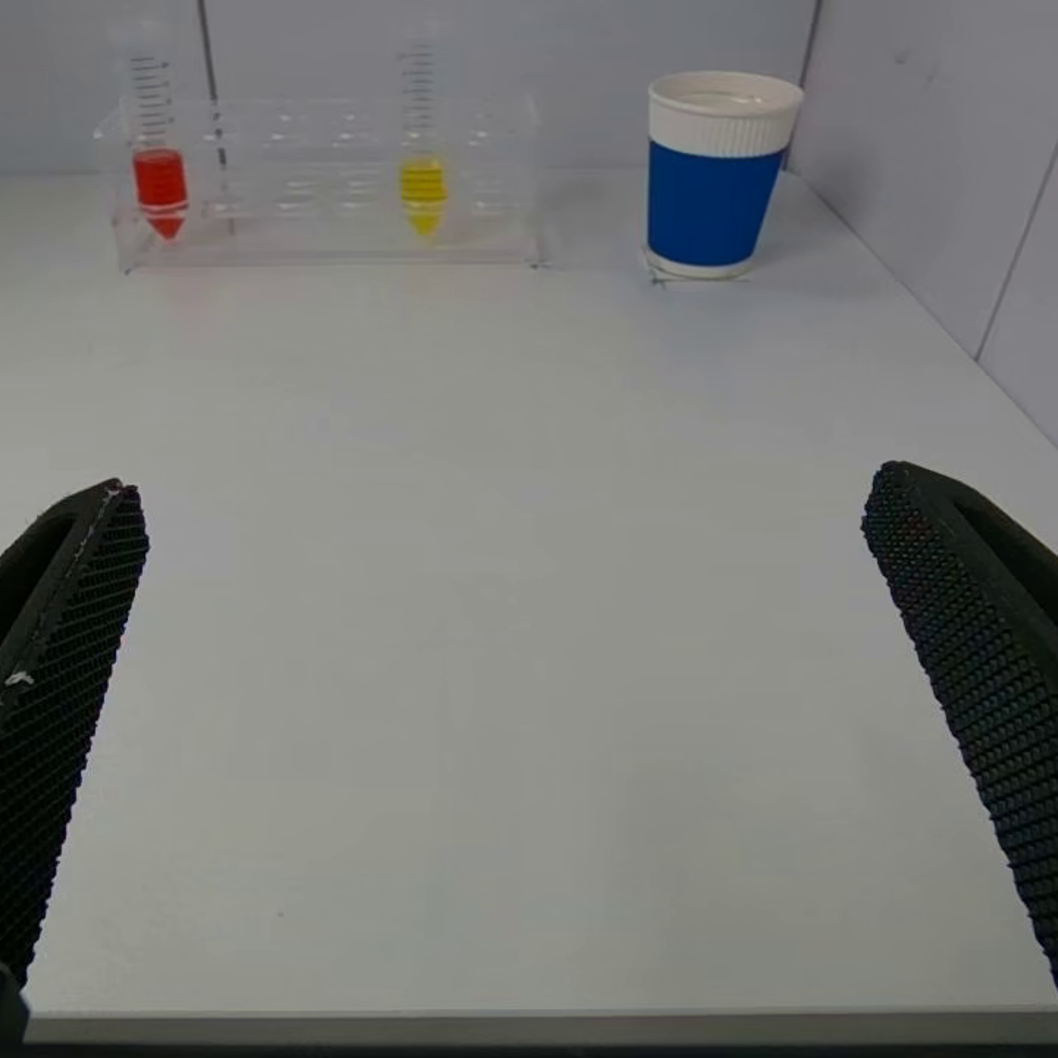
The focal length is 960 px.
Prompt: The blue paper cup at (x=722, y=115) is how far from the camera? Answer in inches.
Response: 17.9 inches

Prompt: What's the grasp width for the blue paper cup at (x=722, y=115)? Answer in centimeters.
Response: 6.2 centimeters

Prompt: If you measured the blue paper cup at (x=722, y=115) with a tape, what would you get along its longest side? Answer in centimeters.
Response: 11.2 centimeters

